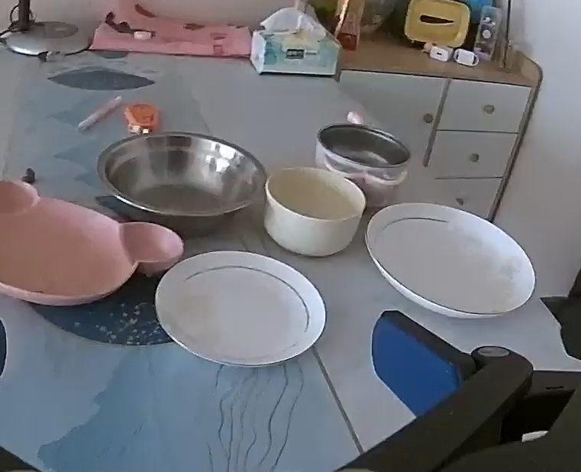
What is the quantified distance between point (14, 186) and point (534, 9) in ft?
4.440

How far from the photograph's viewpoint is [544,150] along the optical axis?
1.391 metres

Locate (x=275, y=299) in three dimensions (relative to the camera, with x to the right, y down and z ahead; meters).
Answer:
(-0.014, 0.061, 0.547)

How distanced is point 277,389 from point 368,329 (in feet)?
0.401

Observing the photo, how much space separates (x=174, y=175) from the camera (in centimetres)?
67.9

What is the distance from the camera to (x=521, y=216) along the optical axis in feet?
4.900

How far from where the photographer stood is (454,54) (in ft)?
4.402

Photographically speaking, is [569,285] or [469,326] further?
[569,285]

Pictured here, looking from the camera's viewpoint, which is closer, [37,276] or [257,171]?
[37,276]

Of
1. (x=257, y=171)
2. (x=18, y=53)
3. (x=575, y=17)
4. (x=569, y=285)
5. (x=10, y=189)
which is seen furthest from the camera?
(x=569, y=285)

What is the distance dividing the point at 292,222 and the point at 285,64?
1.937 feet

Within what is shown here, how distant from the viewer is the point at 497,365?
0.314ft

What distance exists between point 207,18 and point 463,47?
2.236 ft

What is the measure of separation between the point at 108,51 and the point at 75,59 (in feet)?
0.303

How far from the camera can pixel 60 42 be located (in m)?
1.025

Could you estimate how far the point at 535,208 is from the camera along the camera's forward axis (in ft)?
4.734

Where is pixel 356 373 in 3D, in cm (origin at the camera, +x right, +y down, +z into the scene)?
(6.0, 12.0, 49.0)

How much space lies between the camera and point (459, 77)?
1.277 meters

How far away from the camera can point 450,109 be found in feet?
4.301

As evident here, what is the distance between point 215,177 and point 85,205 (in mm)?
159

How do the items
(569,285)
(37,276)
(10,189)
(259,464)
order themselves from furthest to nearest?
(569,285) > (10,189) > (37,276) > (259,464)

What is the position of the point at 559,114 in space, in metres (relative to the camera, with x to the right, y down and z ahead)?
(0.699, -0.289, 1.328)

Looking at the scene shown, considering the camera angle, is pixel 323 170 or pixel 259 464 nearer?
pixel 259 464
